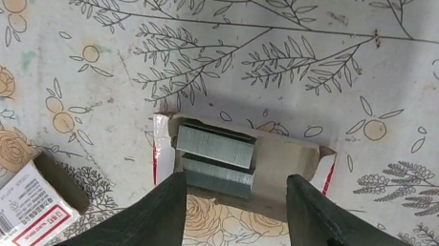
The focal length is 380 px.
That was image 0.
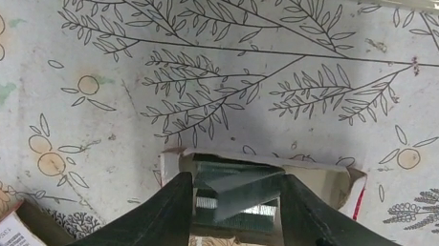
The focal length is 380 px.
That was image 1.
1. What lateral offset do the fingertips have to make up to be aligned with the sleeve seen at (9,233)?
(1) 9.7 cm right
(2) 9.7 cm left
(2) 9.7 cm left
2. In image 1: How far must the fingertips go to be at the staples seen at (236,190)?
0.3 cm
